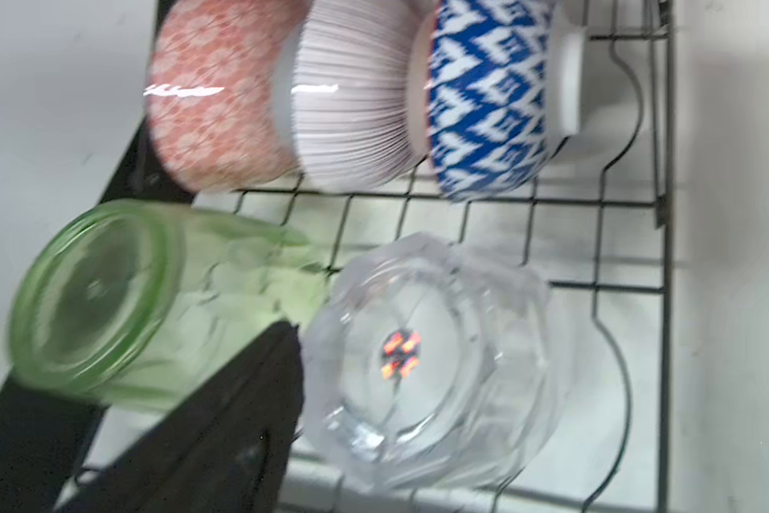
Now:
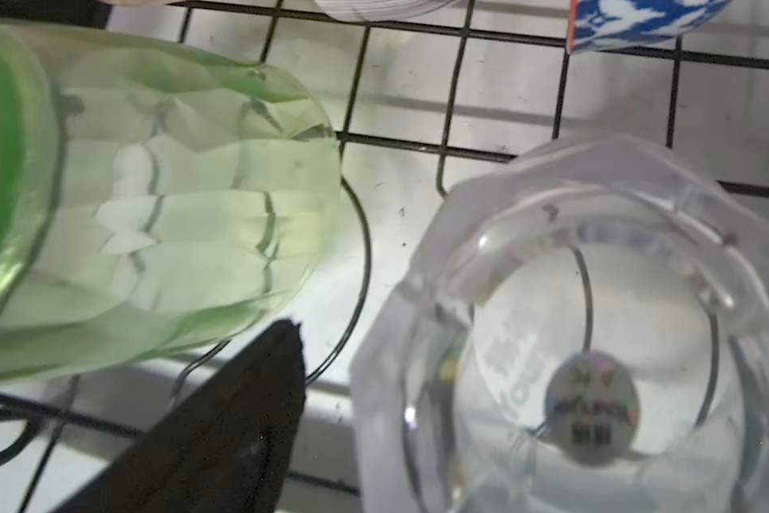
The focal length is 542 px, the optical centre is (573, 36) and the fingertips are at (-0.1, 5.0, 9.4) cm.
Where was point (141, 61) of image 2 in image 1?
[218, 222]
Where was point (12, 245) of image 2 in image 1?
[156, 312]
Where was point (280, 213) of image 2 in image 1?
[284, 311]
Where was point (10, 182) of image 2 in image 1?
[160, 283]
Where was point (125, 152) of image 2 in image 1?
[207, 269]
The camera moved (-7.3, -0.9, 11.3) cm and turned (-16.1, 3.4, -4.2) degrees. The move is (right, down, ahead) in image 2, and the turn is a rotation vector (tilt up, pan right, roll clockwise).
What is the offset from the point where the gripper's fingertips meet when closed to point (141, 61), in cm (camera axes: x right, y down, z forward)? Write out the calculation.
Match in image 1: (218, 222)
Lens distortion: small, but non-square pixels can throw off triangulation
Estimated depth ≈ 12.5 cm
Right of the camera = (x - centre x) × depth / focal length = (141 - 573) × 12.5 / 542 = -10.0 cm
Down from the camera = (y - centre y) × depth / focal length = (61 - 36) × 12.5 / 542 = 0.6 cm
From the fingertips = (right, down, depth) - fingertips = (-10.0, 0.6, 12.5) - (-0.1, 5.0, 9.4) = (-9.9, -4.4, 3.1) cm
Between the fingers? no
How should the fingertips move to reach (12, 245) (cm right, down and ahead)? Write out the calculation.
Match in image 1: (156, 312)
Lens distortion: small, but non-square pixels can throw off triangulation
Estimated depth ≈ 9.2 cm
Right of the camera ≈ -9.5 cm
Down from the camera ≈ 3.3 cm
From the fingertips = (right, down, depth) - fingertips = (-9.5, 3.3, 9.2) - (-0.1, 5.0, 9.4) = (-9.4, -1.7, -0.2) cm
Between the fingers? no
